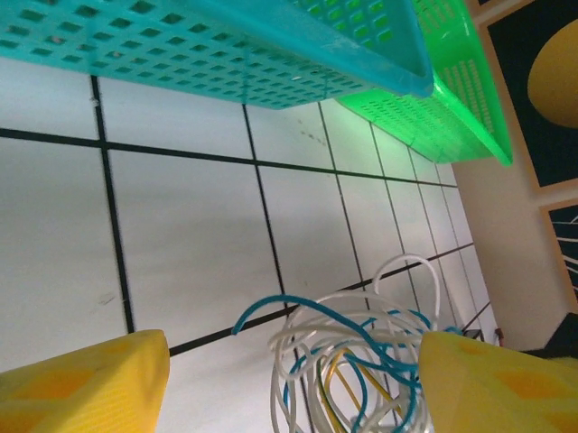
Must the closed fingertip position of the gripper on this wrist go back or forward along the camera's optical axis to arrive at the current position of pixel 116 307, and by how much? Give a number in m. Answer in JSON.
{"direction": "forward", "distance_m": 0.058}

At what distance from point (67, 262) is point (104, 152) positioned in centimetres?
5.3

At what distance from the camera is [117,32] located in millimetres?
123

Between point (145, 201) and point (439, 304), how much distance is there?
34.8cm

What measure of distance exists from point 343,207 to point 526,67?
53.1 cm

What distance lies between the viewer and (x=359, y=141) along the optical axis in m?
0.370

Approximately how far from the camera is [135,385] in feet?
0.248

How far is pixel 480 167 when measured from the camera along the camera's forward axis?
654mm

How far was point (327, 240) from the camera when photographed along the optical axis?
11.09 inches

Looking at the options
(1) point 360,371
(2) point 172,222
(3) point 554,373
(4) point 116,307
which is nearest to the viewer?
(3) point 554,373

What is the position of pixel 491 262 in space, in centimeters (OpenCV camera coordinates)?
(37.1, 8.1, 64.4)

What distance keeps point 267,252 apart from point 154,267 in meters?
0.078

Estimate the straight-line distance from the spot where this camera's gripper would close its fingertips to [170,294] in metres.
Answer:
0.096

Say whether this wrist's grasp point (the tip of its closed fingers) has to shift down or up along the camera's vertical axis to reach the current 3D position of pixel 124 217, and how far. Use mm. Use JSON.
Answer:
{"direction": "up", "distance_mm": 35}

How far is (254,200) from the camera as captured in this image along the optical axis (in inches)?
9.09

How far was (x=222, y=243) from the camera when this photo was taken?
203 mm

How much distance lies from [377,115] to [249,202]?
20.6 centimetres

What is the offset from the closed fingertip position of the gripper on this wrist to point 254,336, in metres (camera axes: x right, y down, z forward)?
(-0.020, 0.033, 0.109)

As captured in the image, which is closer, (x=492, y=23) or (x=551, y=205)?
(x=551, y=205)

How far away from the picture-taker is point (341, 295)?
273mm

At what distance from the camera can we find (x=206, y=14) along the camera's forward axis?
3.47 inches

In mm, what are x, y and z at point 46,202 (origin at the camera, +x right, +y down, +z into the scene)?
(-96, -6, 141)

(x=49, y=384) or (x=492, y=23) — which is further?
(x=492, y=23)

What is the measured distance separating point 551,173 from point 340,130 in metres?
0.462

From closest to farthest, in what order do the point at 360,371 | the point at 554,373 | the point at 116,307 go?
the point at 554,373, the point at 116,307, the point at 360,371

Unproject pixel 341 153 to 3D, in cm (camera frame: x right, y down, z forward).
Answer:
(5.1, -6.0, 33.3)

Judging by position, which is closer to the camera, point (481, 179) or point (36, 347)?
point (36, 347)
